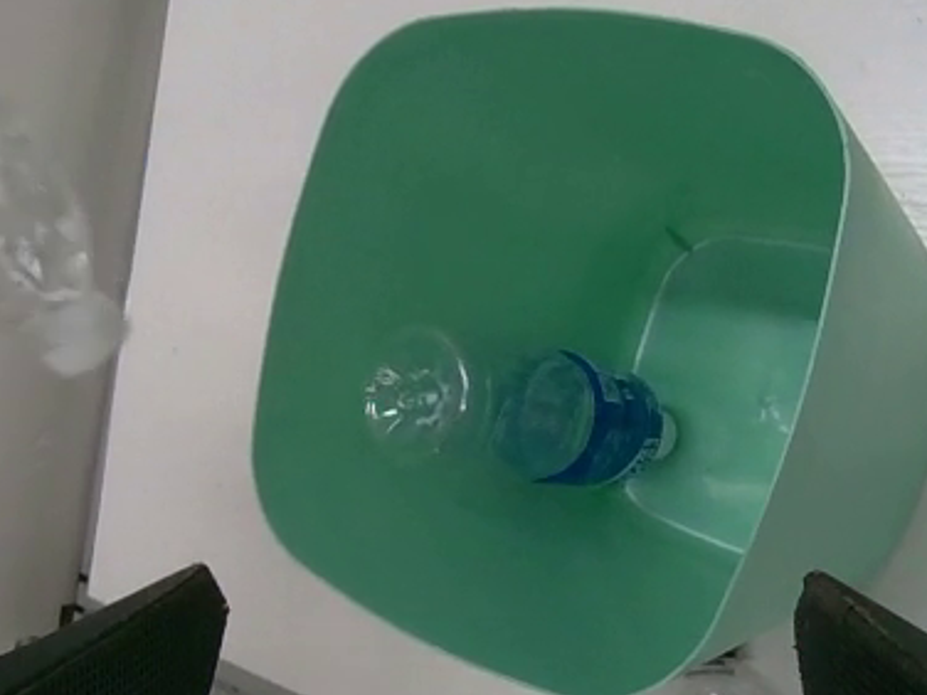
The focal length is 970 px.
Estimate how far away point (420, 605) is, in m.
0.345
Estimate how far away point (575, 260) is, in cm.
48.8
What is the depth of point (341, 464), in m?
0.392
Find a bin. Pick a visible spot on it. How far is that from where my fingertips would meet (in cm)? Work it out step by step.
Where the fingertips would meet: pixel (507, 581), depth ≈ 14.9 cm
Bin: pixel (499, 139), depth ≈ 39.0 cm
Ahead = object depth − fingertip depth = 39.0 − 14.9 = 24.1 cm
Right of the fingertips ≈ -1.3 cm
Down from the fingertips ≈ -15.2 cm
Distance = √(ahead² + right² + down²) = √(24.1² + (-1.3)² + (-15.2)²) = 28.5 cm
